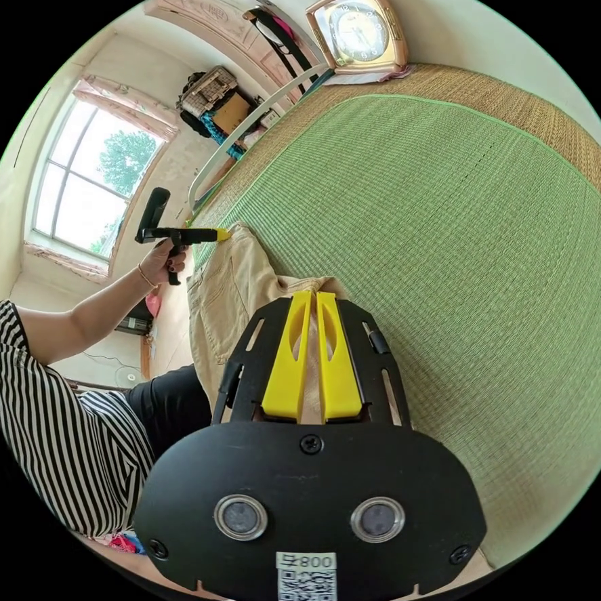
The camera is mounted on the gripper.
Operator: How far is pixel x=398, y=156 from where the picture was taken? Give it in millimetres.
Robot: 212 mm.
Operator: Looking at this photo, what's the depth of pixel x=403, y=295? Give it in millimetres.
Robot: 181 mm.
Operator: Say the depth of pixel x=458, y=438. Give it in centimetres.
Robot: 11.2 cm.
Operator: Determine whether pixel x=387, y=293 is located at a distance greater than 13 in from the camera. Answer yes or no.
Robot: No.
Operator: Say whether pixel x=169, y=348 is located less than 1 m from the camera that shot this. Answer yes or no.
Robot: No.
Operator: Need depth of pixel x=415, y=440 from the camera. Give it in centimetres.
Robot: 4.2 cm.
